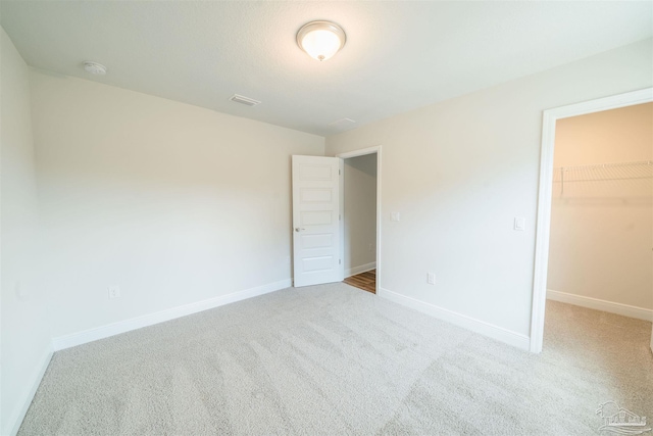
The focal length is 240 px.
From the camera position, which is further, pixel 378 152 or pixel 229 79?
pixel 378 152

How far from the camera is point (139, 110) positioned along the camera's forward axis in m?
2.46

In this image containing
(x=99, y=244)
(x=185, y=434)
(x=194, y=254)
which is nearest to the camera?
(x=185, y=434)

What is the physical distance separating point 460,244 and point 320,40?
231 centimetres

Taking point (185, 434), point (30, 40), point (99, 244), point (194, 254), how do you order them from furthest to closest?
point (194, 254), point (99, 244), point (30, 40), point (185, 434)

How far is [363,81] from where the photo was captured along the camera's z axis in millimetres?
2199

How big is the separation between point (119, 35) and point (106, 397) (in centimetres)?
245

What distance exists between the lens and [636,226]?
8.56 ft

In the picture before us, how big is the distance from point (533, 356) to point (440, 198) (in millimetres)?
1633

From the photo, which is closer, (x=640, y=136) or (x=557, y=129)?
(x=640, y=136)

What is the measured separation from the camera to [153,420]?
1.47m

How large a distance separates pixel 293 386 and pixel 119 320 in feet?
6.56

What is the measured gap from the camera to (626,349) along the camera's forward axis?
209cm

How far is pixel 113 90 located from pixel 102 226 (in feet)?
4.34

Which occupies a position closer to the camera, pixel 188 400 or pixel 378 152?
pixel 188 400

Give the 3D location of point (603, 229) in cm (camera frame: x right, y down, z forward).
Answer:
(325, 13, 280)

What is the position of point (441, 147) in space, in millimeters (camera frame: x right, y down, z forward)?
(1286, -789, 2674)

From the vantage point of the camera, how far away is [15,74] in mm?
1716

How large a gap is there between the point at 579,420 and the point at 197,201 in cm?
370

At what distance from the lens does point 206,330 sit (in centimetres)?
250

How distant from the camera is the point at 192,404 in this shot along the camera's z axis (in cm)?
158

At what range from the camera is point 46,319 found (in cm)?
205

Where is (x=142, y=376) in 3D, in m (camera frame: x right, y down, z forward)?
(-1.41, 1.21, 1.83)
